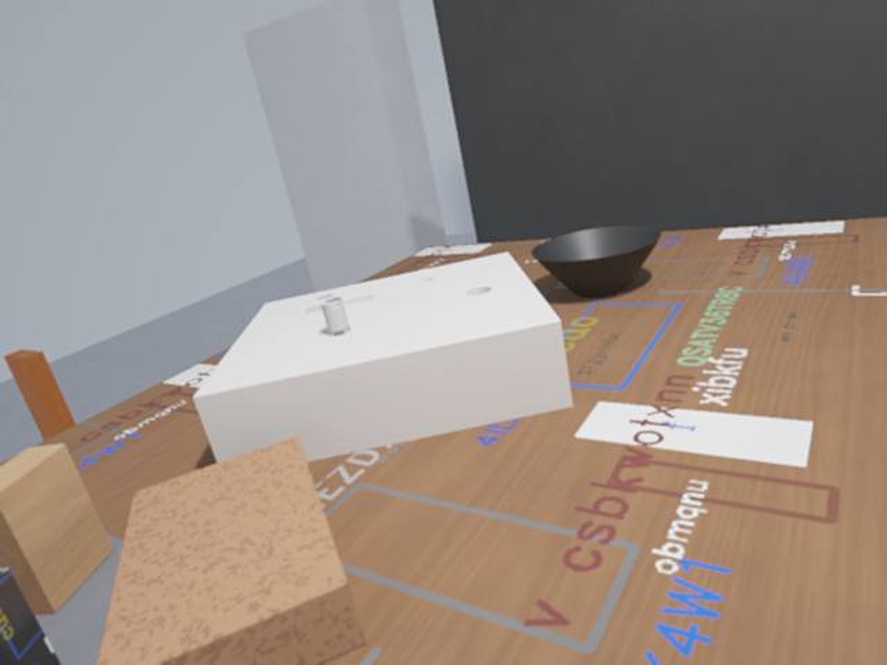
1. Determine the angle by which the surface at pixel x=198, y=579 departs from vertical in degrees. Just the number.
90
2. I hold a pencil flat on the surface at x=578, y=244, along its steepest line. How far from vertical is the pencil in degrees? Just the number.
35
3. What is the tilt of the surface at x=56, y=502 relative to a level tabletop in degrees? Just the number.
90
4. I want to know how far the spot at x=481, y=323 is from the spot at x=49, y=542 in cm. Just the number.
22
